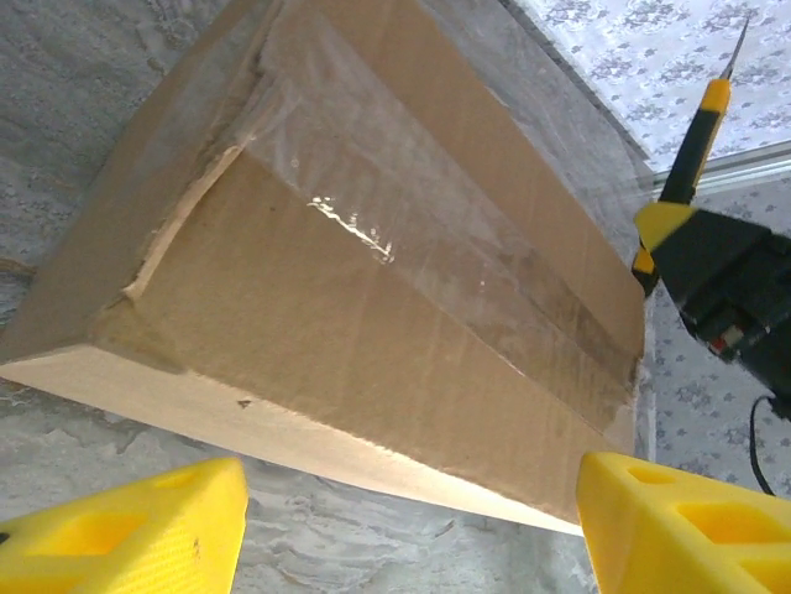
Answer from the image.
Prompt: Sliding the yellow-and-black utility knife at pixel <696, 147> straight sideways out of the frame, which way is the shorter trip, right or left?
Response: right

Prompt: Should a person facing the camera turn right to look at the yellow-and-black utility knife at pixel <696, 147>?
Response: no

